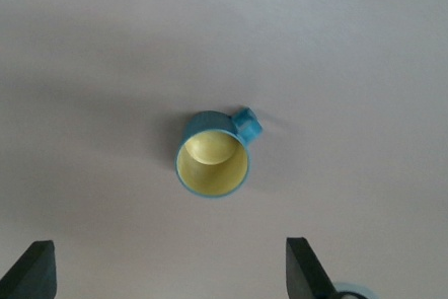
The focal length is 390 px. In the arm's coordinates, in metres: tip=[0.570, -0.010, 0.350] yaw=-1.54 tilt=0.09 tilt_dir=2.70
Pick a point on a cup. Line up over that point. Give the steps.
Cup: pixel (213, 157)
Spot straight below the gripper: (197, 96)
Error right in the image: about 0.020 m
Error up in the image: about -0.082 m
Image right, in the arm's axes = (cos(yaw), sin(yaw)) = (cos(-1.54), sin(-1.54)) = (0.031, -1.000)
Image up, in the arm's axes = (-sin(yaw), cos(yaw)) = (1.000, 0.031)
Move = error right * image right + error up * image up = 0.020 * (0.031, -1.000) + (-0.082) * (1.000, 0.031) = (-0.081, -0.023) m
Target = tip + move = (0.570, -0.010) + (-0.081, -0.023) = (0.489, -0.033) m
Length of the move = sqrt((-0.081)^2 + (-0.023)^2) = 0.084 m
Lined up before the move (within 0.02 m)? 0.084 >= 0.02, so no
